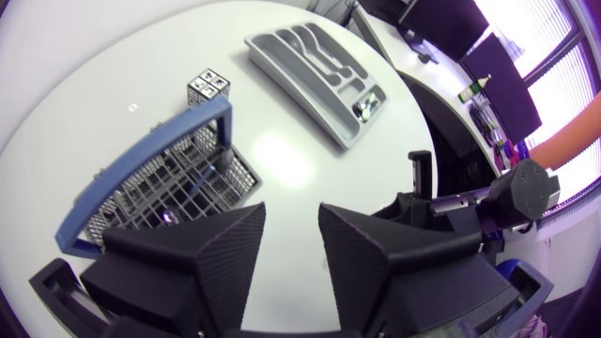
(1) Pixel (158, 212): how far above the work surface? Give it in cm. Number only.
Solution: 11.7
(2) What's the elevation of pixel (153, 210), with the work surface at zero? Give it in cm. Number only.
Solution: 12.0
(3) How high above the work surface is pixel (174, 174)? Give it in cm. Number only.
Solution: 12.0
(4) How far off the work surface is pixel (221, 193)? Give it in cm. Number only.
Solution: 11.8
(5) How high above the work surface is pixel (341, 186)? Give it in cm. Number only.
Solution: 0.0
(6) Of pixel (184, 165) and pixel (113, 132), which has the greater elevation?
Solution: pixel (184, 165)
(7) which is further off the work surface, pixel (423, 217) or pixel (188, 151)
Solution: pixel (423, 217)
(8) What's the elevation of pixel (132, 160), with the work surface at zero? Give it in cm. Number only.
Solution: 21.8
